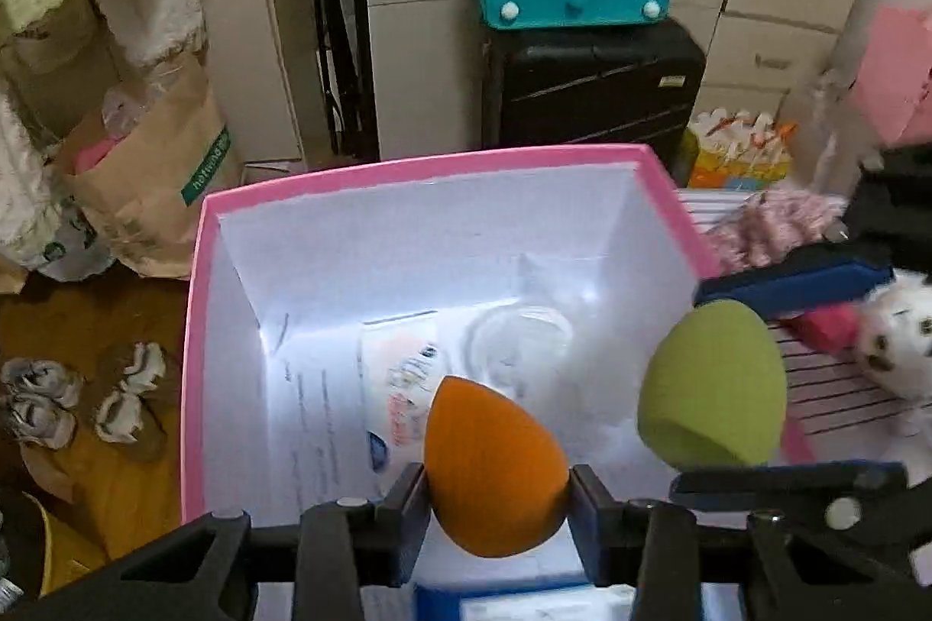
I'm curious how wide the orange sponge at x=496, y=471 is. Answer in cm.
3.9 cm.
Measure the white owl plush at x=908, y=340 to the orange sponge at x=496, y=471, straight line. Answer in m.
0.278 m.
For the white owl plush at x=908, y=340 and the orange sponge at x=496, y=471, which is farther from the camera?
The white owl plush.
